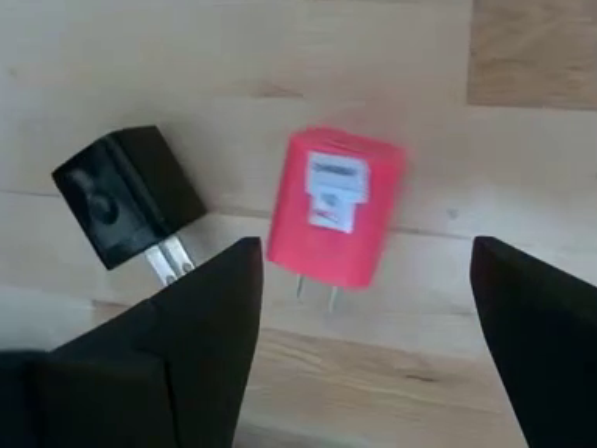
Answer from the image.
Sorting the image centre and the black adapter by x descending, which comes first, the centre or the object?
The centre.
Suppose a check flags an error unless the black adapter sits right of the gripper from the camera's view. Would the check pass?
No.
